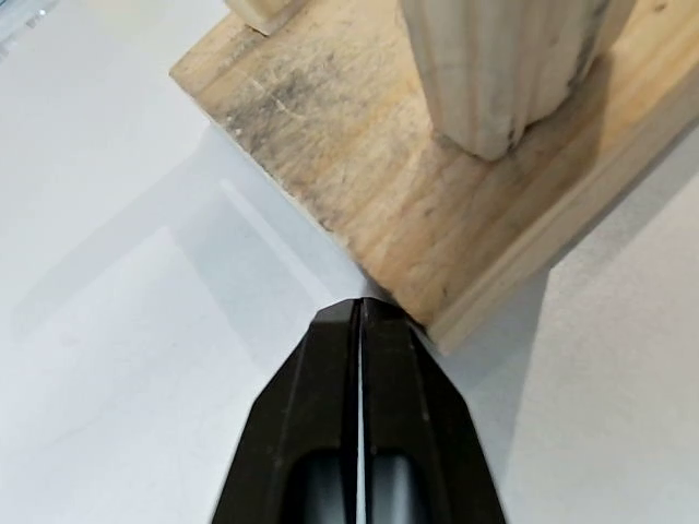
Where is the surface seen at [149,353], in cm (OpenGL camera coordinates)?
(-8.0, -2.6, -12.8)

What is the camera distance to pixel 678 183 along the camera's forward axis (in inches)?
3.52

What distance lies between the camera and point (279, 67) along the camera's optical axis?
119mm

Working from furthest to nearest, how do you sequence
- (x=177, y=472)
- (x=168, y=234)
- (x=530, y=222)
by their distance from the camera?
(x=168, y=234)
(x=177, y=472)
(x=530, y=222)

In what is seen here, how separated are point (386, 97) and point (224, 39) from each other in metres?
0.08

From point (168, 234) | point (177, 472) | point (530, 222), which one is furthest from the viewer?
point (168, 234)

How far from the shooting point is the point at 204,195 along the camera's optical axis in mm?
151

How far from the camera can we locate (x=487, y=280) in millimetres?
79

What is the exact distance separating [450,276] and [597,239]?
0.05 m

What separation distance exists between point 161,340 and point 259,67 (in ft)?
0.36

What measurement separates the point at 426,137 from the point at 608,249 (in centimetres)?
5.9

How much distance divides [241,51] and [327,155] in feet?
0.22

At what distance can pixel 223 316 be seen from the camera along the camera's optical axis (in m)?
0.12

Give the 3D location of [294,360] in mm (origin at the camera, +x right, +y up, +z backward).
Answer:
(-13, -15, -67)

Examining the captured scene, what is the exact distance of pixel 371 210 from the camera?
0.298 feet

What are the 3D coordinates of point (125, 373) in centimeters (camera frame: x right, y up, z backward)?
(-8.9, -3.4, -12.8)

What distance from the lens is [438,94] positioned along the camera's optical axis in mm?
79

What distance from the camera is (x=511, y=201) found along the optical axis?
8.1 cm

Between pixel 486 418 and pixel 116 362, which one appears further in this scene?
pixel 116 362

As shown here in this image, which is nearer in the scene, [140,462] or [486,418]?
[486,418]

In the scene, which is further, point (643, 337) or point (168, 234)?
point (168, 234)

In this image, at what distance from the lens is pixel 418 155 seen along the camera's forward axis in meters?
0.09

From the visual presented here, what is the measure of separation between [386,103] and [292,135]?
3.3cm
